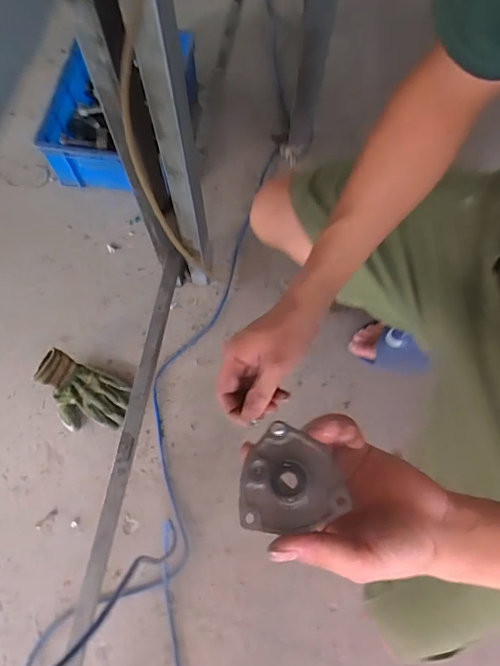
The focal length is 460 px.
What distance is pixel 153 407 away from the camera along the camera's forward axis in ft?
3.15

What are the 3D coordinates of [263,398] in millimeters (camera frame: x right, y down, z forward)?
(13, 62, 441)

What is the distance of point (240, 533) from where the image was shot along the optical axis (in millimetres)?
872

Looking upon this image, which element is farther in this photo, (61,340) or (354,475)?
(61,340)

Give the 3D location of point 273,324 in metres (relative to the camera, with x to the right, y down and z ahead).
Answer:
(0.022, -0.008, 0.432)

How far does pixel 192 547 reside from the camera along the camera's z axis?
33.83 inches

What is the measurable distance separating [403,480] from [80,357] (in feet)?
2.73

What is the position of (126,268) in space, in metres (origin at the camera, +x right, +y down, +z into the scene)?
(-0.290, -0.150, 1.088)

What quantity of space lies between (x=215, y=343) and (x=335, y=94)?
2.091ft

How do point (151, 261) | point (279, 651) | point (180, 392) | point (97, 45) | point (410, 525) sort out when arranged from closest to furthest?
point (410, 525) < point (97, 45) < point (279, 651) < point (180, 392) < point (151, 261)

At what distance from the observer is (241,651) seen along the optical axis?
0.80 m

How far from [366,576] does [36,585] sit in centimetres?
78.6

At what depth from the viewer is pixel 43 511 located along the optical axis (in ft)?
2.90

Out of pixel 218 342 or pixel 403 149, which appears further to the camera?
pixel 218 342

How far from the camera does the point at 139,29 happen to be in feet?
1.55

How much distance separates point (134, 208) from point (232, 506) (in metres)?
0.74

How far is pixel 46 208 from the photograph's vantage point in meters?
1.09

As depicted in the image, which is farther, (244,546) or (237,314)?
(237,314)

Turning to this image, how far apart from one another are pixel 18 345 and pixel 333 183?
0.75 metres

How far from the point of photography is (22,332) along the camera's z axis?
100.3 centimetres

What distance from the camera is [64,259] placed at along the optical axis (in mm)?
1073

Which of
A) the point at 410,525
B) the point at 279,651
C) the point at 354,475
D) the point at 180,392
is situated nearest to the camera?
the point at 410,525

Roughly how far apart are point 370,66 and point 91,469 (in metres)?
1.04
